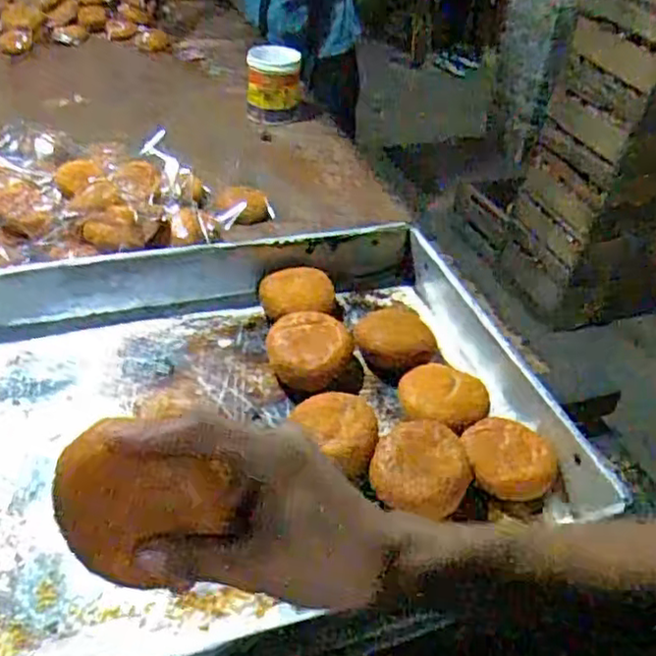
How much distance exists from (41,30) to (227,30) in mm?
533

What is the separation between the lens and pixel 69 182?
1087mm

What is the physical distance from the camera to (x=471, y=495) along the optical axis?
0.575 m

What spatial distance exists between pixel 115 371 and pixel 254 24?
1.430 metres

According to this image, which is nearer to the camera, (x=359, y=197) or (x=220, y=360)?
(x=220, y=360)

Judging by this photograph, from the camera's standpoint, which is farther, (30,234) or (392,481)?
(30,234)

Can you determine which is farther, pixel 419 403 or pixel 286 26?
pixel 286 26

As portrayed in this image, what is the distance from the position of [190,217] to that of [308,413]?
0.553 m

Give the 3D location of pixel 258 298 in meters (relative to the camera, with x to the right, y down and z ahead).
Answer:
(-0.077, -0.034, 0.763)

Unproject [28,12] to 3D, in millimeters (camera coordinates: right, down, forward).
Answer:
(-815, -860, 1817)

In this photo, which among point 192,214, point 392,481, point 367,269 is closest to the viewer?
point 392,481

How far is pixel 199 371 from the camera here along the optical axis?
0.675 meters

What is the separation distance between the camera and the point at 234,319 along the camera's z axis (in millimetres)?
733

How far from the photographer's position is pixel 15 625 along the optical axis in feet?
1.548

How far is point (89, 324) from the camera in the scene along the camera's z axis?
73.1cm

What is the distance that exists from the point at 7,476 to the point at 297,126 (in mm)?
1058

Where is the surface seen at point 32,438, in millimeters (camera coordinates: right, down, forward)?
(-260, 97, 602)

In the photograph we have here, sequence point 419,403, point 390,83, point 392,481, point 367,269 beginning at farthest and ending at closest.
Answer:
point 390,83, point 367,269, point 419,403, point 392,481

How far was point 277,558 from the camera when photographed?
12.26 inches

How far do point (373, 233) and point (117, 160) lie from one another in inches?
20.89

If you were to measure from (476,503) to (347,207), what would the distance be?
0.795 meters

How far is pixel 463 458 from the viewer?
578 millimetres

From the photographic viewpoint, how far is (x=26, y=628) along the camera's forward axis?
1.541 ft
